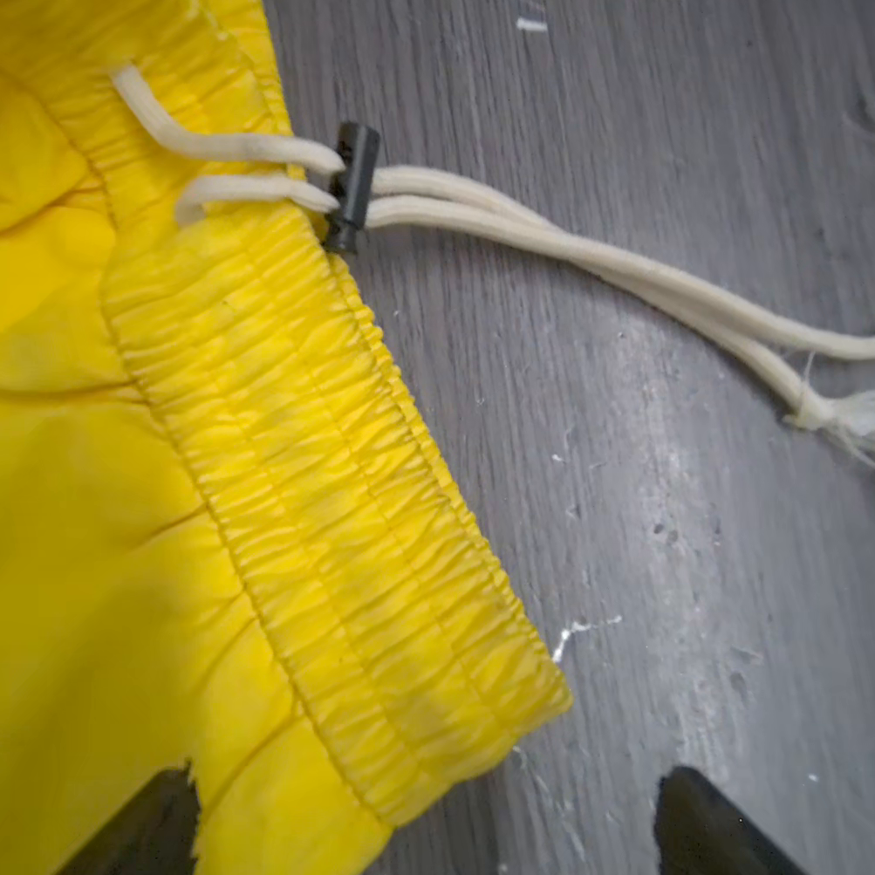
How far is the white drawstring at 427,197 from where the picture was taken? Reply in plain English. It's 145 mm away.
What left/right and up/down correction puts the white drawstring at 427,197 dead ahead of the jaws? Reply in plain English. Approximately 4 mm right and 80 mm up.
